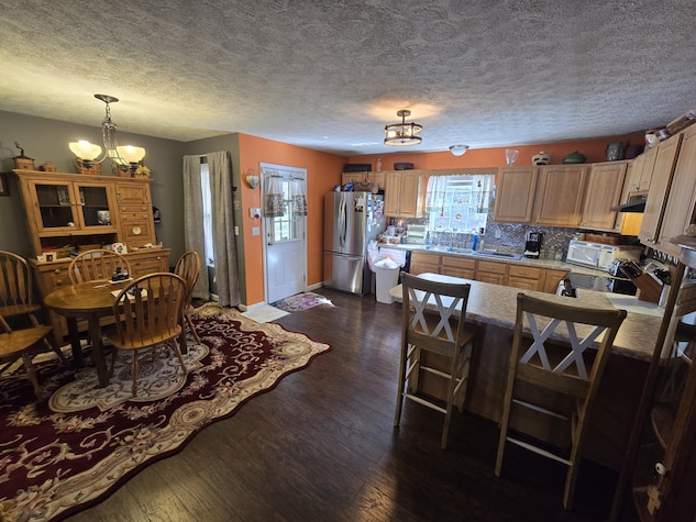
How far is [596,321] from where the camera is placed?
1.35 m

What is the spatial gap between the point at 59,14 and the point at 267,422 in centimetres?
259

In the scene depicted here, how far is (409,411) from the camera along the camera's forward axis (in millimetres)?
2269

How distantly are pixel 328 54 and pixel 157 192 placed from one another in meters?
3.91

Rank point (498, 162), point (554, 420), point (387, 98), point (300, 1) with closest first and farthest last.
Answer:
point (300, 1) < point (554, 420) < point (387, 98) < point (498, 162)

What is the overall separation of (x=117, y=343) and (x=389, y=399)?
231 centimetres

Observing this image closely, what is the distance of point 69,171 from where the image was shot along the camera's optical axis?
348 cm

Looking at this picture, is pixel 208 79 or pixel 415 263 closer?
pixel 208 79

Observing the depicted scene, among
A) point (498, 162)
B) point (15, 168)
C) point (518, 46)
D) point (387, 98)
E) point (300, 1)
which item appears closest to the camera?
point (300, 1)

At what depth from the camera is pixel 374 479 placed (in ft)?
5.61

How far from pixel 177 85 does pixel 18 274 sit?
2594mm

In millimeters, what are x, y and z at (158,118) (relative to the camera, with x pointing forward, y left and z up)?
(3106, 2072, 1567)

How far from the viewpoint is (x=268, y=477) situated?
1.71 metres

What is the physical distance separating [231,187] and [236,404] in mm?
2820

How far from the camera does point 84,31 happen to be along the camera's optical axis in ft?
4.73

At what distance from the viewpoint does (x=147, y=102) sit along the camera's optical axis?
2.58m

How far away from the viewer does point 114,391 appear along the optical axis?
2385 mm

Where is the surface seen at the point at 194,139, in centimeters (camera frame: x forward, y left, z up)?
(425, 231, 183)

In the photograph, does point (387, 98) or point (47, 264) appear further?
point (47, 264)

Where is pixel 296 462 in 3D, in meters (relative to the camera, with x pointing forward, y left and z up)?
(1.82, 0.33, -1.29)

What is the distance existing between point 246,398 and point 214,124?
2994mm

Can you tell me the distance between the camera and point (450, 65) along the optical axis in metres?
1.69
